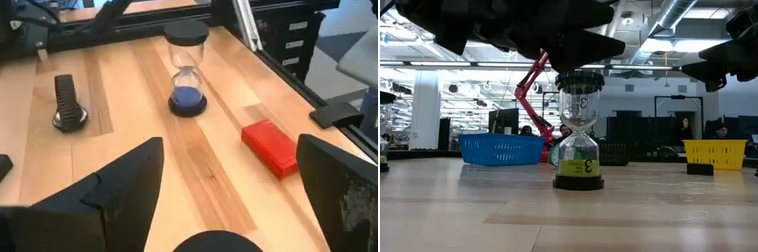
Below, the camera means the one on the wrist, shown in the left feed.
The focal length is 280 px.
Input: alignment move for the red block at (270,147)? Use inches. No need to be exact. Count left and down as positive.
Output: -2, 3
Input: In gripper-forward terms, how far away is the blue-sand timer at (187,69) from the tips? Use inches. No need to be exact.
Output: 8
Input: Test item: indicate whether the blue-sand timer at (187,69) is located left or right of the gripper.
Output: left
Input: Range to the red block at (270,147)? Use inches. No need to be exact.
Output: 11
